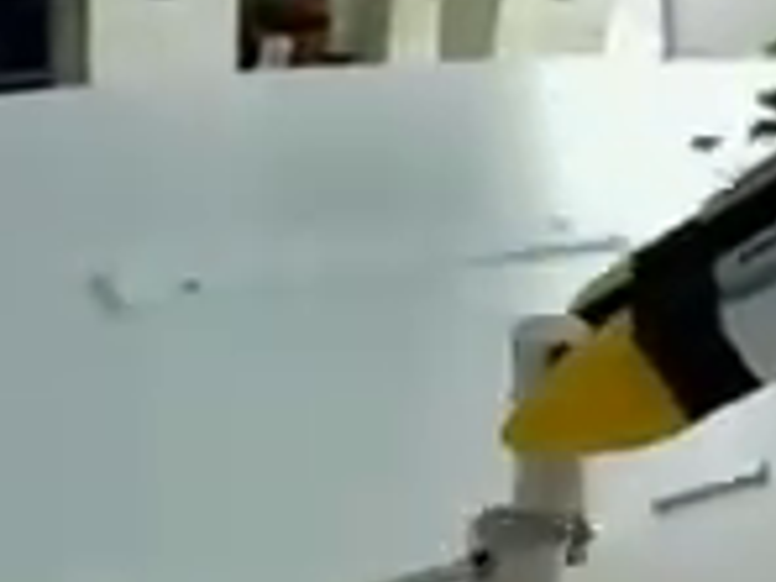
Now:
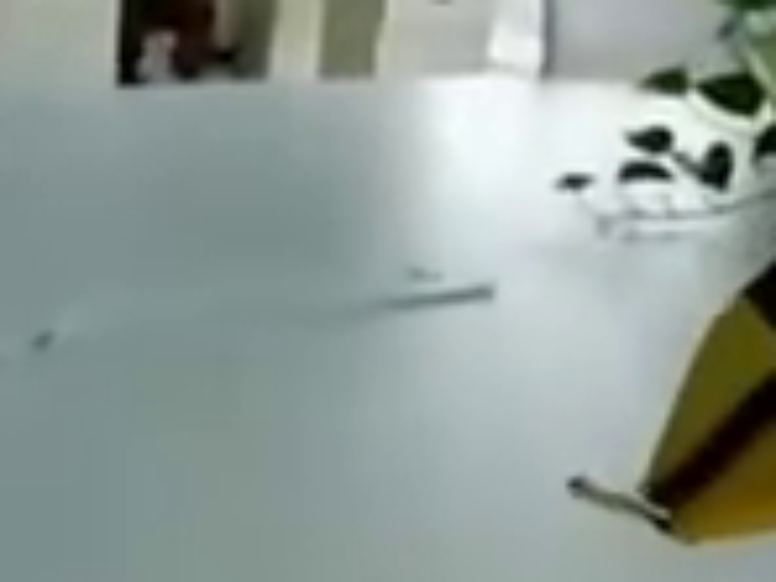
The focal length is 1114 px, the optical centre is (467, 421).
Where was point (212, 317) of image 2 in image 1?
[358, 265]
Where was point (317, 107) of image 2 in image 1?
[439, 82]
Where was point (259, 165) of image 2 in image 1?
[383, 133]
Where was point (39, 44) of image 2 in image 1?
[157, 46]
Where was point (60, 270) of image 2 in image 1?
[204, 227]
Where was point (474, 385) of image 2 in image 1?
hidden
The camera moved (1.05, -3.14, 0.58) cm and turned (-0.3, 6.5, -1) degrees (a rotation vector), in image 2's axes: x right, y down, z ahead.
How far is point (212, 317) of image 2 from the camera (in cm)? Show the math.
Same point in image 1: (358, 265)
Lens distortion: small
Corrected for the turn = (358, 265) rotated by (0.3, -6.5, 1) degrees = (231, 253)
Parallax in y = 253 - 317 = -64 px
Pixels from centre = 253 - 421 = -168 px
Depth = (focal length * move down - pixels from centre * move ahead) / parallax = (1114 * (-3.14) - (-168) * 0.58) / (-64) = (-3497.96 - (-97.44)) / (-64) = -3400.52 / (-64) = 53.1 cm
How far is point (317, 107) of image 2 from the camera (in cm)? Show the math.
Same point in image 1: (439, 82)
Lens distortion: too large to triangulate
Estimated depth: about 104.3 cm
